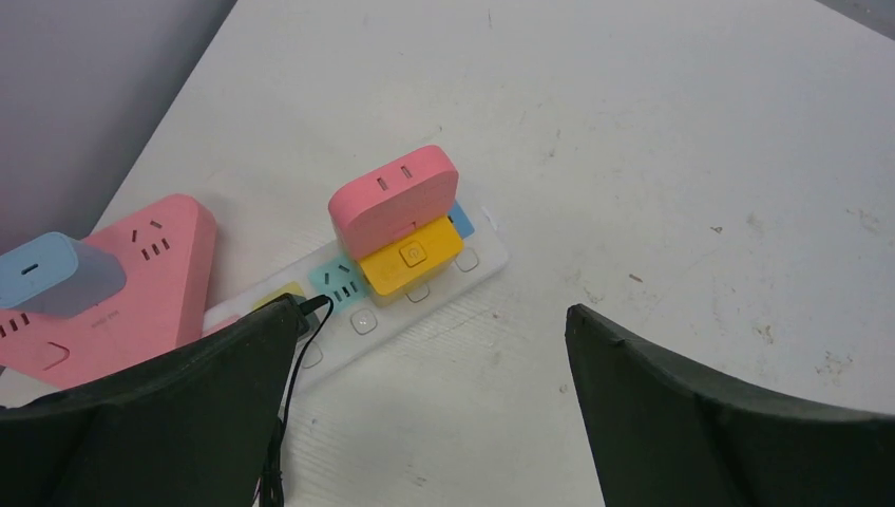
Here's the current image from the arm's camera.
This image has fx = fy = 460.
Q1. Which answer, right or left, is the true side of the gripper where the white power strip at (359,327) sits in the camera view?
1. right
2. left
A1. 2. left

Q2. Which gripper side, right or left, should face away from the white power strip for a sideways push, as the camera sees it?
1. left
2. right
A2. 2. right

